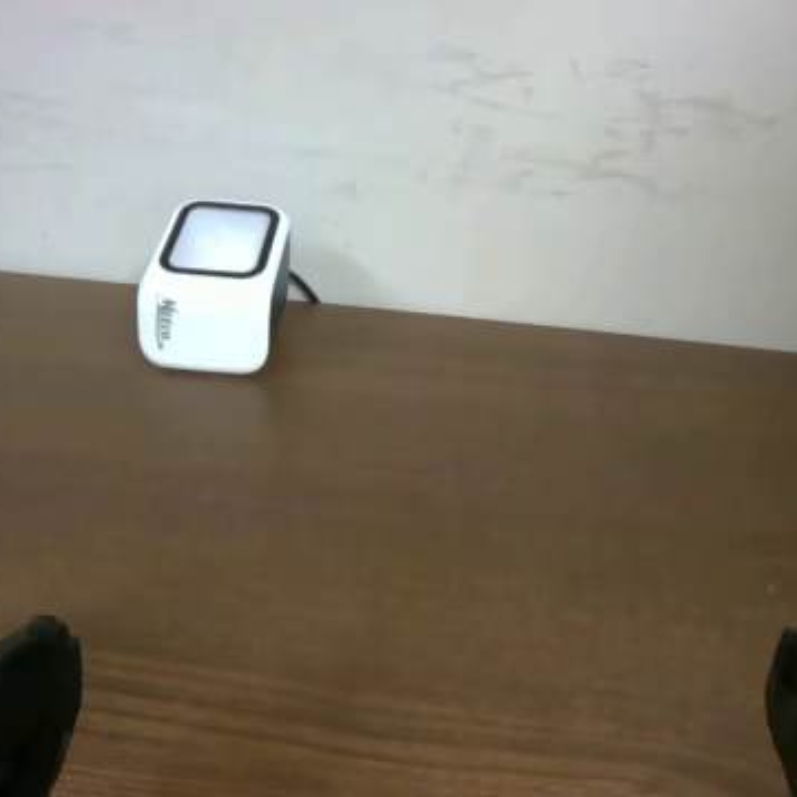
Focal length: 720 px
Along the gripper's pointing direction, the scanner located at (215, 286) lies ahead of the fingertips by 15.6 inches.
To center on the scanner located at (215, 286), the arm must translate left.
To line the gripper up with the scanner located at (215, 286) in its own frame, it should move 5.5 inches left and 2.5 inches down.
